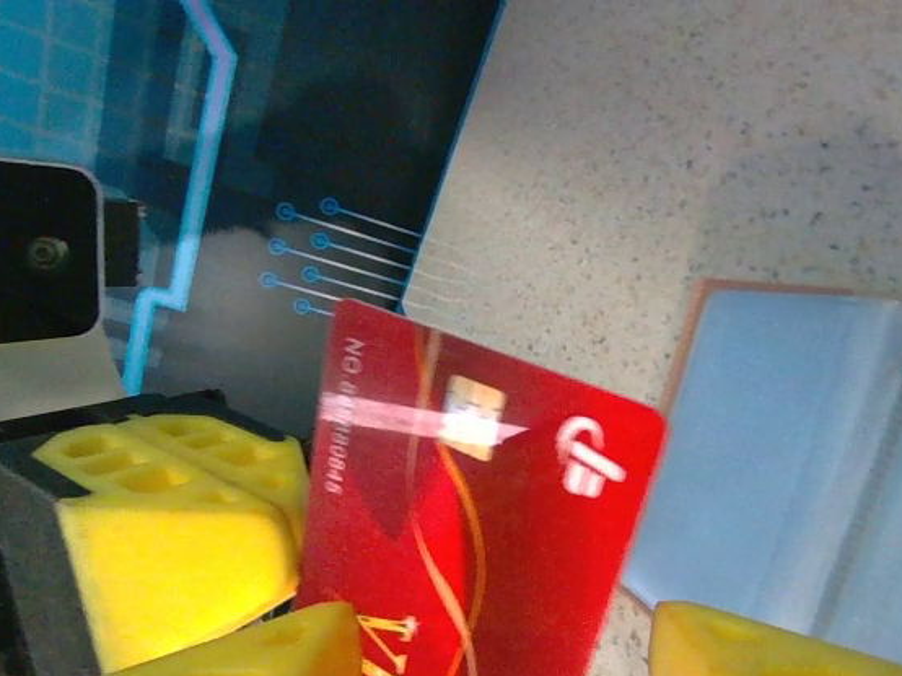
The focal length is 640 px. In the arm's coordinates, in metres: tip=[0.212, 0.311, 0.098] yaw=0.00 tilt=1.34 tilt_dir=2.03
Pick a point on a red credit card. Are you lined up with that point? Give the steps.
Red credit card: pixel (479, 479)
Where the gripper would land if lowered straight down: (504, 634)
Offset right in the picture ≈ 0.012 m, after correcting for the viewing angle (in raw pixels, the point is left of the landing spot)
Offset up in the picture ≈ 0.017 m
Picture right, in the arm's axes = (cos(yaw), sin(yaw)) = (cos(0.00), sin(0.00)) = (1.000, 0.000)
Picture up, in the arm's axes = (-sin(yaw), cos(yaw)) = (0.000, 1.000)
Move = offset right * picture right + offset up * picture up = 0.012 * (1.000, 0.000) + 0.017 * (0.000, 1.000) = (0.012, 0.017) m
New position = tip + move = (0.212, 0.311) + (0.012, 0.017) = (0.224, 0.328) m
Distance to move = sqrt(0.012^2 + 0.017^2) = 0.021 m
Lined up (within 0.02 m)? 0.021 >= 0.02, so no
